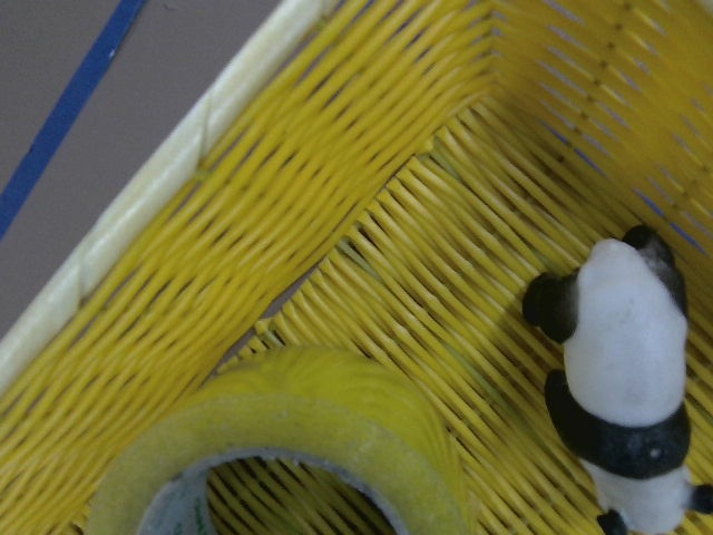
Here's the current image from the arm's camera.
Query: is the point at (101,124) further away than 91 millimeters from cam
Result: Yep.
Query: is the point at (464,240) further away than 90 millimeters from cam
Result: Yep.
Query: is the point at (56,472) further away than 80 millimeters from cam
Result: Yep.
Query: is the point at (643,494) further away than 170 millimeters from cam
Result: Nope.
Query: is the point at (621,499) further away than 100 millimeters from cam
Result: Yep.
